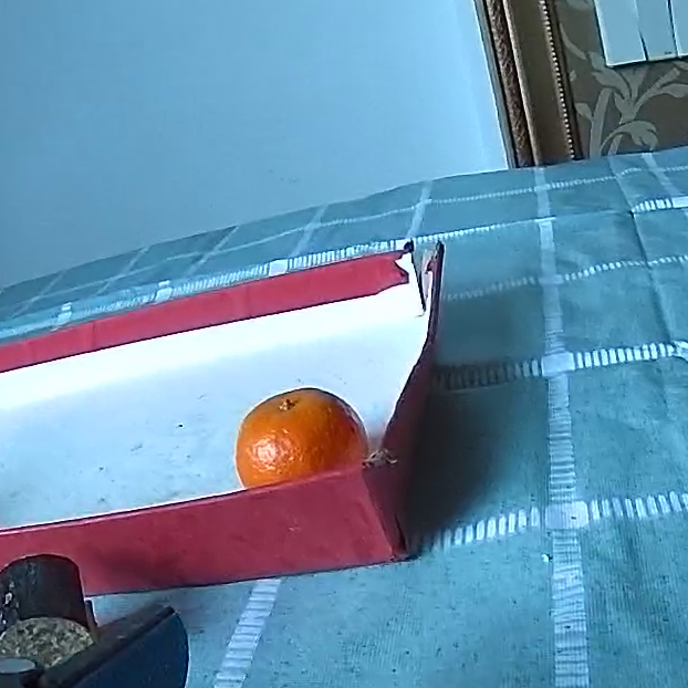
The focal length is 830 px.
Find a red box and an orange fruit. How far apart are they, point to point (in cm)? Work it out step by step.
Red box: at (18, 449), depth: about 36.9 cm
Orange fruit: at (300, 434), depth: about 25.9 cm
Gap in the image plane: about 16.7 cm
Depth gap = 36.9 - 25.9 = 11.0 cm
Total distance = sqrt(gap in the image plane^2 + depth gap^2) = sqrt(16.7^2 + 11.0^2) = 20.0 cm
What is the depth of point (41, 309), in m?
0.64
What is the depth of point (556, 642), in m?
0.20
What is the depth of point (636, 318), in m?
0.36
